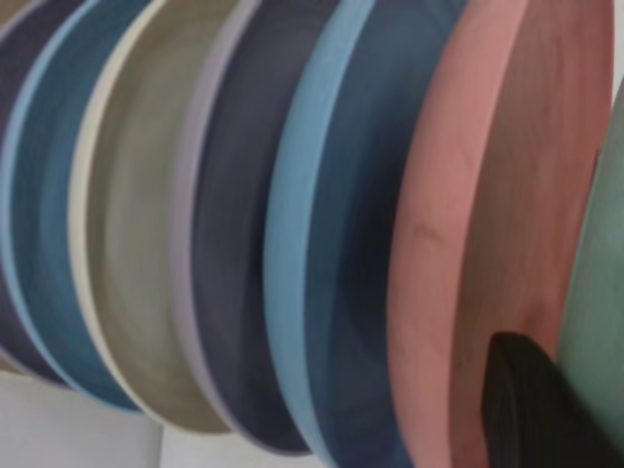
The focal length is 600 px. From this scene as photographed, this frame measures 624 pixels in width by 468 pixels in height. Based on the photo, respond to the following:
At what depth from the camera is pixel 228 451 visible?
0.378 meters

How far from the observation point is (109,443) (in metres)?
0.387

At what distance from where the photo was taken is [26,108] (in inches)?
8.06

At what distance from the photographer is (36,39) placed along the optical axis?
0.235 m

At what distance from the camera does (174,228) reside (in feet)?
0.572

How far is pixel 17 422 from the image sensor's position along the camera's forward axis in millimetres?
339

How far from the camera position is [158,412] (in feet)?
0.704

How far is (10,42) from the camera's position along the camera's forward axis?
23.0cm

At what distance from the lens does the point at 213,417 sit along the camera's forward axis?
0.231 meters
